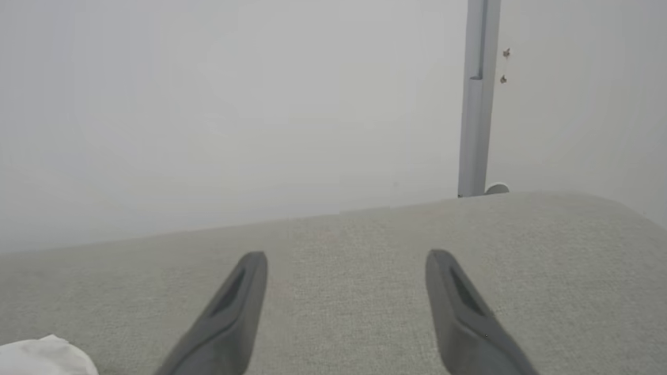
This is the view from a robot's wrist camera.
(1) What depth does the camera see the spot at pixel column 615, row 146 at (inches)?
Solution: It's about 27.2 in away.
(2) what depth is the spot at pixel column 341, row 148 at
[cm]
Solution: About 58.9 cm from the camera.
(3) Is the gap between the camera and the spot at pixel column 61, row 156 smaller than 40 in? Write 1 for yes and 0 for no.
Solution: 1
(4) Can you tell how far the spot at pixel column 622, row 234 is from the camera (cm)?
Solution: Somewhere near 37.0 cm.
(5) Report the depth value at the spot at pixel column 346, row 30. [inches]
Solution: 20.5 in or so.
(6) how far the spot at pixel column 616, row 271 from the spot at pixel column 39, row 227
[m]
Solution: Close to 0.743 m.
